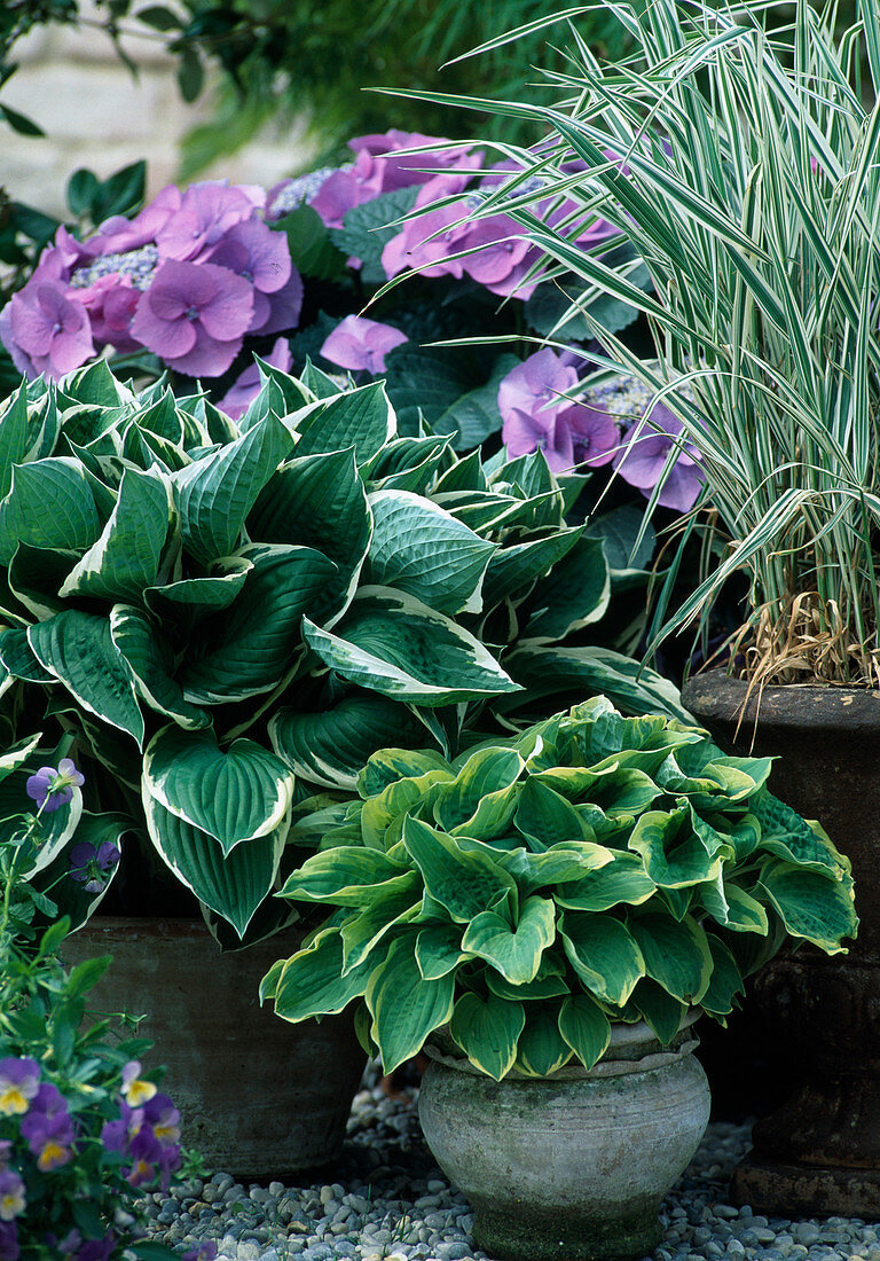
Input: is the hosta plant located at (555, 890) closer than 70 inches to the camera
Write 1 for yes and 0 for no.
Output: 1
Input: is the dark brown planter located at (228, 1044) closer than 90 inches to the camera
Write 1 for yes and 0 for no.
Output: 1
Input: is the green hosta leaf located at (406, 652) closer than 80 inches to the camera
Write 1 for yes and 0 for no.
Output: 1
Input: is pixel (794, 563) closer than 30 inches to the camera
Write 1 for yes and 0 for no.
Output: 0
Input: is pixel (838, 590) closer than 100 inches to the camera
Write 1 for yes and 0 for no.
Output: 1
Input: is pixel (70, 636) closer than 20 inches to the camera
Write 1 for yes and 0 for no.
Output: 0
